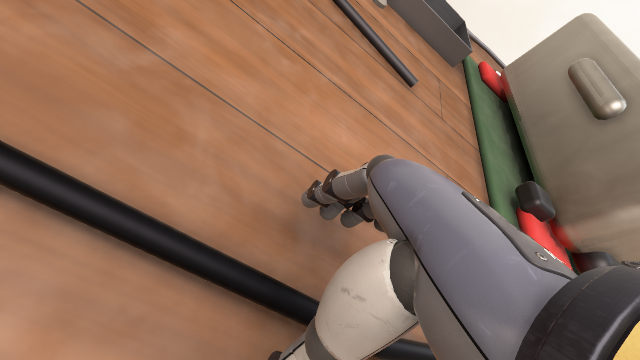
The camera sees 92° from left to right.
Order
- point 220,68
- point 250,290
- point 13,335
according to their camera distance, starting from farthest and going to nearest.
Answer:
point 220,68 > point 250,290 > point 13,335

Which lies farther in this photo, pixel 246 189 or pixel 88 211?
pixel 246 189

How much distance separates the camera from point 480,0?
1.85 metres

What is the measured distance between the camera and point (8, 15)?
0.18m

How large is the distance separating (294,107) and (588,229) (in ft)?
1.41

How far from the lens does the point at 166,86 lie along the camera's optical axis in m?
0.23

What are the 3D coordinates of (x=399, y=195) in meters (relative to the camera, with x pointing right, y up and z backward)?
(0.028, -0.006, -0.111)

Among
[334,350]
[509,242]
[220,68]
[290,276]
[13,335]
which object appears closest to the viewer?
[509,242]

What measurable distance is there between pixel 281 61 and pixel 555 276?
0.31 meters

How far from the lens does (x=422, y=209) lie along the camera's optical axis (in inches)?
3.92

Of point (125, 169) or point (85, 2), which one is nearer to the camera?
point (125, 169)

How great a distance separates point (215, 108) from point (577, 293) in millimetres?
240

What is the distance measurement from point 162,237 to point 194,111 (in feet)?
0.35

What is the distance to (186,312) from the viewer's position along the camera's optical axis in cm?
16.8

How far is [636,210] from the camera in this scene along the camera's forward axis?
38.5 centimetres

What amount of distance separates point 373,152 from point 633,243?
1.243 feet

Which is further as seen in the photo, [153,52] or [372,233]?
[372,233]

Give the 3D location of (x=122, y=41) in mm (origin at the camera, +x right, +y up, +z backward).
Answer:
(-142, 100, -223)

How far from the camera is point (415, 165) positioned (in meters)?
0.13

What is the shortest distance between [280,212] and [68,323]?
0.437ft

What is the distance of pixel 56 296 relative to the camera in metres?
0.14

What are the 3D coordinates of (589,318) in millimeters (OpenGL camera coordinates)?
(47, -24, -54)

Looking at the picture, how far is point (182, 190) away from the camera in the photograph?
198 millimetres
